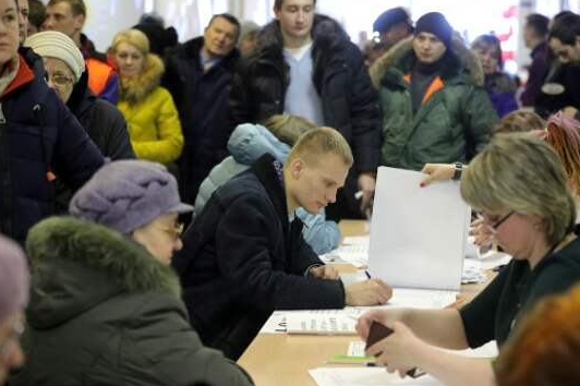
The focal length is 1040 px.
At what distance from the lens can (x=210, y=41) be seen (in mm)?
6433

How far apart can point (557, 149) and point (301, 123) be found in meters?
1.30

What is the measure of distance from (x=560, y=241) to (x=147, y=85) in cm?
413

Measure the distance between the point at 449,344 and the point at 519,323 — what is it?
0.43 meters

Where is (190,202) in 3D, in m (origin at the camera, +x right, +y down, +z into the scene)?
(-0.62, 0.06, 6.46)

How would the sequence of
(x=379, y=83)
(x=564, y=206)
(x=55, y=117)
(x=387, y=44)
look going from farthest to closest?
(x=387, y=44) > (x=379, y=83) > (x=55, y=117) > (x=564, y=206)

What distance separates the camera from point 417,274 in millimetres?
3561

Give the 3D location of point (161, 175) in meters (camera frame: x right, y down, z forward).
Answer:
(-0.28, -0.04, 2.25)

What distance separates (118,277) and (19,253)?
580 millimetres

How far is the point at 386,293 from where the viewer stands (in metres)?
3.26

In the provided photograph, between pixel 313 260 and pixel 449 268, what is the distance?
0.47 meters

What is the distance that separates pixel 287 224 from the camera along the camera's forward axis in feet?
11.2

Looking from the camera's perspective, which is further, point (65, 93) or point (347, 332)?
point (65, 93)

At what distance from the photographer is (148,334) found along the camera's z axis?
2.00 m

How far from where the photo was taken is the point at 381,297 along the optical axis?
10.7 feet

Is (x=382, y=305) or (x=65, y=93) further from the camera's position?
(x=65, y=93)

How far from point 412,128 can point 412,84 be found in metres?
0.27

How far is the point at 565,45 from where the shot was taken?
708cm

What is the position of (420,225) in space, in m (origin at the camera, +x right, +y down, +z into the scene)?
(0.44, 0.11, 3.52)

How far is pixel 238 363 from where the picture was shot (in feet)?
8.59

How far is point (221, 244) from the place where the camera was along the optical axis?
10.5 ft

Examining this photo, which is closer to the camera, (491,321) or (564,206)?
(564,206)

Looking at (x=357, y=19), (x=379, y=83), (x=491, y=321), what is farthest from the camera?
(x=357, y=19)
